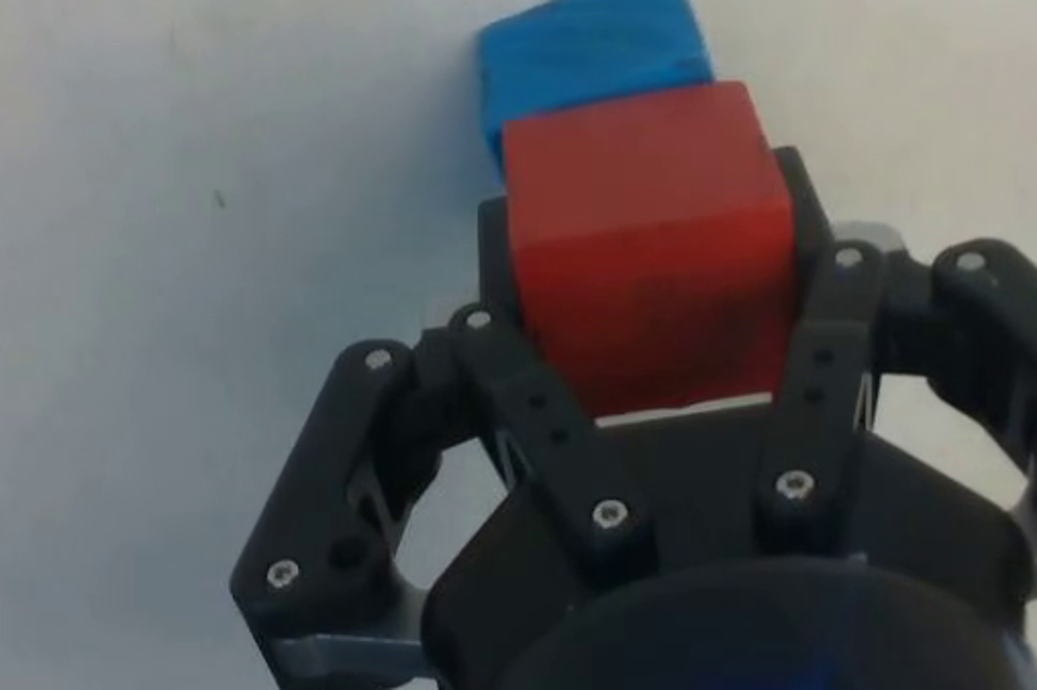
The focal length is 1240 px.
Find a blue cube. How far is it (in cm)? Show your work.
Position in the image: (584, 41)
Edges: (479, 104), (692, 14)
Span in the image = √((692 - 479)² + (104 - 14)²) = 231 px
Real span ≈ 4.9 cm
Distance = focal length × real span / span in the image = 1240 × 4.9 / 231 = 26.3 cm
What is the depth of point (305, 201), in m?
0.327
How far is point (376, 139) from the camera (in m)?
0.317
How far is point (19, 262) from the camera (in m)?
0.336
